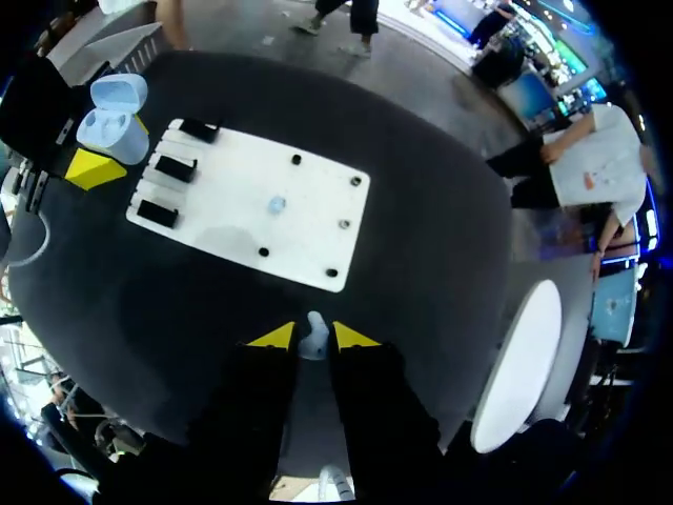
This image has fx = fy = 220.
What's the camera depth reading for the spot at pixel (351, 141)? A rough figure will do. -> 291mm.
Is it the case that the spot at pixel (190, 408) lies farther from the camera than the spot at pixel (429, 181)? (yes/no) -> No.
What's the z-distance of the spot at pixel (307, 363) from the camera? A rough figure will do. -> 244mm.
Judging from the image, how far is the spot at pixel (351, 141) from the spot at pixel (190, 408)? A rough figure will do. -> 437mm.
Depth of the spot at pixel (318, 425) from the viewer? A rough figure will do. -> 235mm.
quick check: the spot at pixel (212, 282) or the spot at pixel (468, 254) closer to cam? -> The spot at pixel (212, 282).
